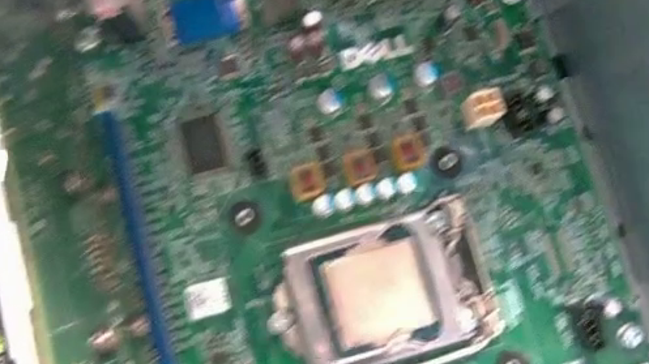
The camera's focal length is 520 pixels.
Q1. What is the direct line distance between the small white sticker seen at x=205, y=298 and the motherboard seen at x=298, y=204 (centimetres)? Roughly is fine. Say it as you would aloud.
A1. Five centimetres.

